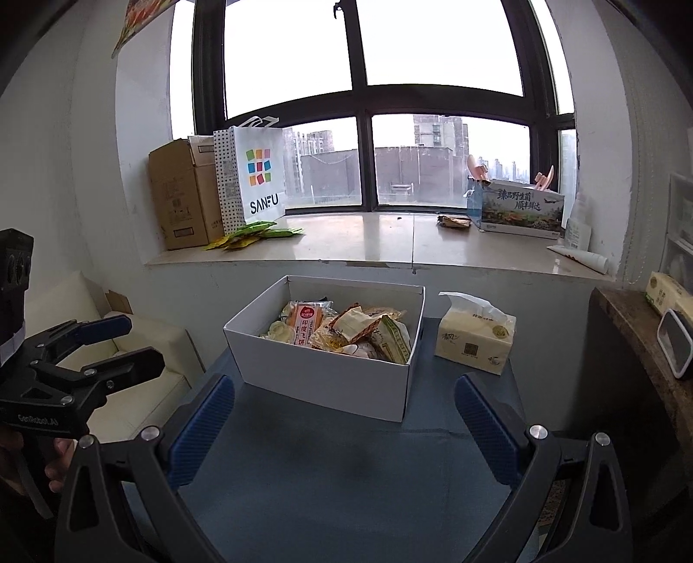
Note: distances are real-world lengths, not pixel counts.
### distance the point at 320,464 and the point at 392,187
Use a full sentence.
The estimated distance from the point at 392,187 to the point at 320,464 is 99.6 centimetres.

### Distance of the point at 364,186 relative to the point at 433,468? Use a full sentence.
Measured in 3D, the distance from the point at 433,468 to the point at 364,186 is 98.9 centimetres.

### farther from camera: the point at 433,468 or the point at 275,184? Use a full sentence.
Comparing the point at 433,468 with the point at 275,184, the object at greater depth is the point at 275,184.

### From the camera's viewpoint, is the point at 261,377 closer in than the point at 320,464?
no

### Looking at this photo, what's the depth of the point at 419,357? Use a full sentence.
Judging by eye, the point at 419,357 is 47.1 centimetres from the camera.

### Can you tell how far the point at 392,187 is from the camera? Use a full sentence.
From the viewpoint of this photo, the point at 392,187 is 99.9 centimetres away.

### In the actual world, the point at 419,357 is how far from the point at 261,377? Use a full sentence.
In the real scene, the point at 419,357 and the point at 261,377 are separated by 28.3 centimetres, point to point.

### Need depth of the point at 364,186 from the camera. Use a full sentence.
From the viewpoint of this photo, the point at 364,186 is 100.4 centimetres away.

